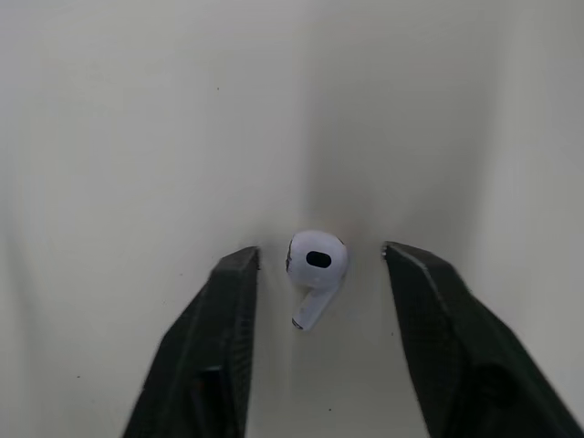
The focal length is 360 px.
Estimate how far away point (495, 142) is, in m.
0.095
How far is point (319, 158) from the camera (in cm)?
9.6
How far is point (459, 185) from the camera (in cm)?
9.8
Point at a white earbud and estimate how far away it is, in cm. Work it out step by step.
Location: (315, 265)
Edge pixels: (302, 328), (323, 232)
Size in pixels = sqrt((323 - 302)^2 + (328 - 232)^2) = 98 px
True size ≈ 2.9 cm
Depth = focal length * true size / size in pixels = 360 * 2.9 / 98 = 10.7 cm
